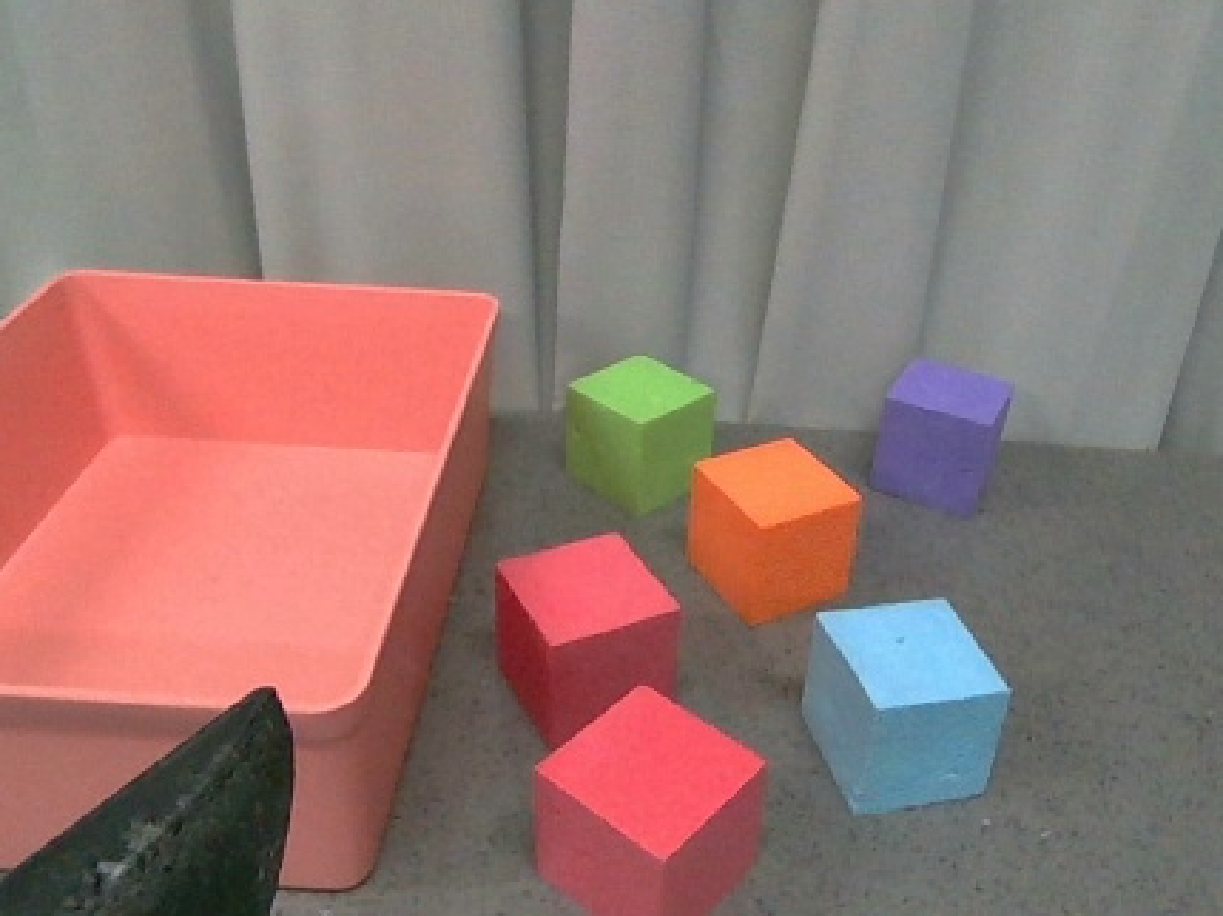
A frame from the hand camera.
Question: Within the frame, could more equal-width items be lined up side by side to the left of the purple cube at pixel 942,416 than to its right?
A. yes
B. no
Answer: A

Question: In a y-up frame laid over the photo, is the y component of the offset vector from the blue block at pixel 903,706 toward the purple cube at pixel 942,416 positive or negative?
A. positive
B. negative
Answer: A

